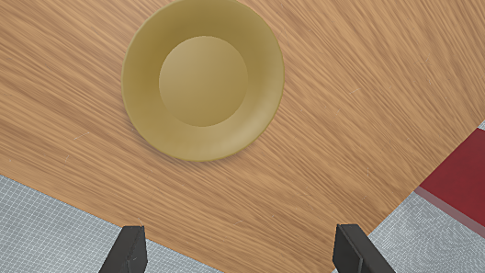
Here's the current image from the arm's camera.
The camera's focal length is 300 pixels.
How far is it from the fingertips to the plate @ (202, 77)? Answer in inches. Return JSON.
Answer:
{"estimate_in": 10.0}
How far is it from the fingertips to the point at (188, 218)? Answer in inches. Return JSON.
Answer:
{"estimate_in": 12.3}
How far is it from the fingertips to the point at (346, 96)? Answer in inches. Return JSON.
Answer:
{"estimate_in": 14.0}
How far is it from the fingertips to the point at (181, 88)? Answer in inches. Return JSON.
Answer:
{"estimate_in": 9.9}
